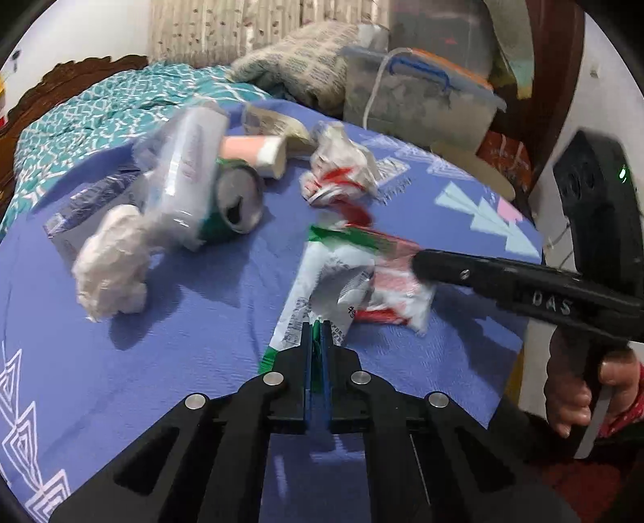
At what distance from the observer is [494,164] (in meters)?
1.004

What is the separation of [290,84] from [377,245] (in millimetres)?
700

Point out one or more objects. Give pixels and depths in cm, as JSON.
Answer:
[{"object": "crumpled white-and-red bag", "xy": [342, 168], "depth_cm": 20.9}, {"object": "pink paper cup", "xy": [257, 154], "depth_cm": 22.4}, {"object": "green-and-white wrapper", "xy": [322, 270], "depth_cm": 13.2}, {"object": "blue patterned cloth", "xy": [180, 363], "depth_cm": 11.9}, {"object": "green drink can", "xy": [237, 201], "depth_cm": 17.8}, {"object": "crumpled white tissue", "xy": [111, 274], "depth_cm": 10.3}]

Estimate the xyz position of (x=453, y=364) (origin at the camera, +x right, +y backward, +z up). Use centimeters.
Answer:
(8.7, -13.7, -6.7)

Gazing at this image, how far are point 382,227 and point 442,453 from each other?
196 mm

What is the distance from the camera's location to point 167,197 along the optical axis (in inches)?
4.52

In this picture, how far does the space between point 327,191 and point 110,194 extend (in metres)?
0.208

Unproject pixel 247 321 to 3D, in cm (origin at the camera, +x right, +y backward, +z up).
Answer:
(-4.6, -14.5, -3.7)

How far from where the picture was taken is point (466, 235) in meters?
0.235

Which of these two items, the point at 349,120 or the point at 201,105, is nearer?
the point at 201,105

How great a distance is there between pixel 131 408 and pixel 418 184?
0.365 m

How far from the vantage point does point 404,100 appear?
1.727ft

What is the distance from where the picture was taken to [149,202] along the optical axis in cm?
11.9

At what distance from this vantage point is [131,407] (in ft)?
0.304

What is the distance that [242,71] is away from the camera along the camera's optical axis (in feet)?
2.045

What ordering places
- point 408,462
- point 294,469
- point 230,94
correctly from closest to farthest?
point 408,462
point 294,469
point 230,94

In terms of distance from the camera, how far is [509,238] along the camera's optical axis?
0.814 feet

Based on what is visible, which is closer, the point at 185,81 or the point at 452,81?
the point at 452,81
